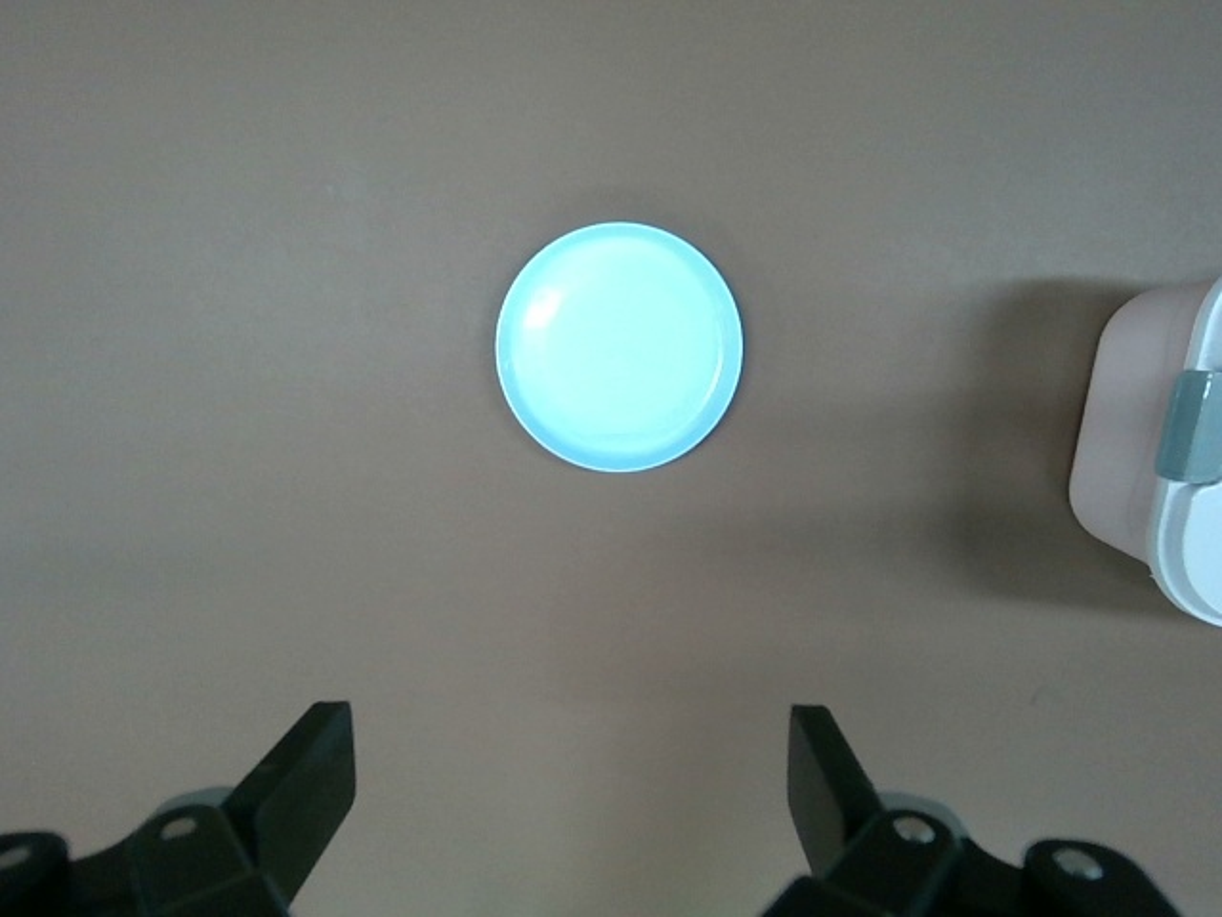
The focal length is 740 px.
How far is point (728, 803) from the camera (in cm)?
63.4
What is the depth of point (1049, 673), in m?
0.61
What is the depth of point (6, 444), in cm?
59.1
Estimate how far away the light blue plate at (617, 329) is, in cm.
55.3
